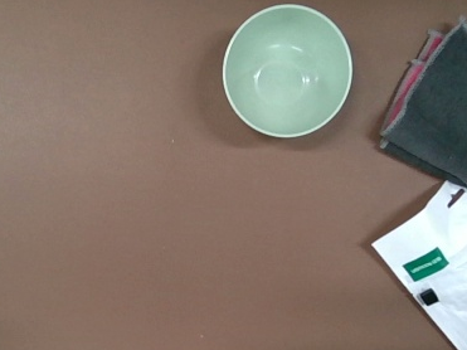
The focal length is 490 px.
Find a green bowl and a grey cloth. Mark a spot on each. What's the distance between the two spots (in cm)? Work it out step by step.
Green bowl: at (288, 58), depth: about 48.9 cm
Grey cloth: at (451, 127), depth: about 49.1 cm
Difference across the image: about 17.9 cm
Depth difference = 49.1 - 48.9 = 0.2 cm
Straight-line distance = sqrt(difference across the image^2 + depth difference^2) = sqrt(17.9^2 + 0.2^2) = 17.9 cm
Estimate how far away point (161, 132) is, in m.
0.516
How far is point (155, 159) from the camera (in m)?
0.519
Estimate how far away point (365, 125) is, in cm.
51.0
